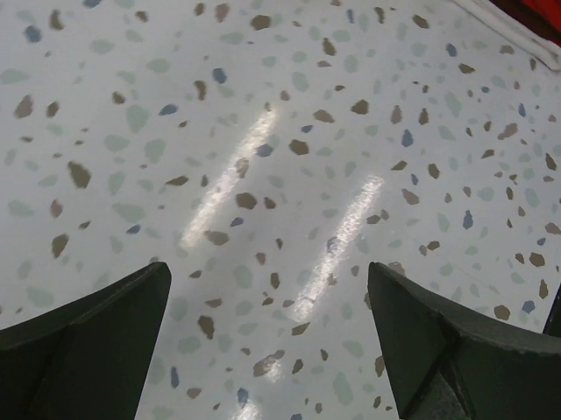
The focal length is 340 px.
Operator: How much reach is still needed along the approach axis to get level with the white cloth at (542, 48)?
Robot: 12.2 inches more.
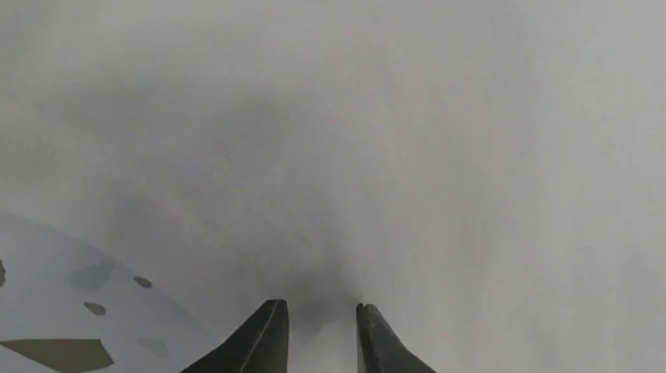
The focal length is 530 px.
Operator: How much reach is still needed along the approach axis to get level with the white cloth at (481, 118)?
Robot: 1.6 inches more.
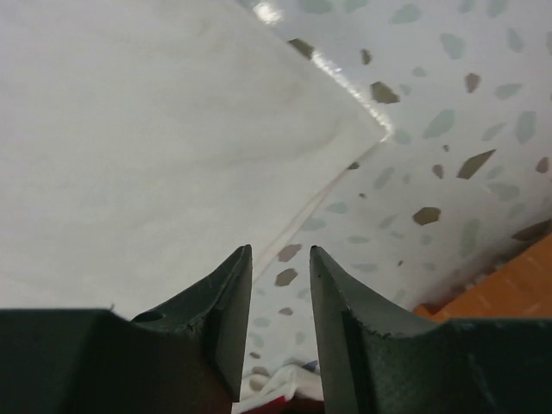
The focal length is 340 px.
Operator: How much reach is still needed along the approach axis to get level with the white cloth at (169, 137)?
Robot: 3.6 inches more.
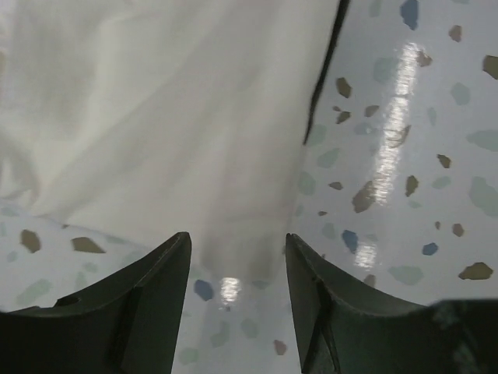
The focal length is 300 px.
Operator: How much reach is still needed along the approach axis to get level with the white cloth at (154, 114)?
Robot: 3.8 inches more.
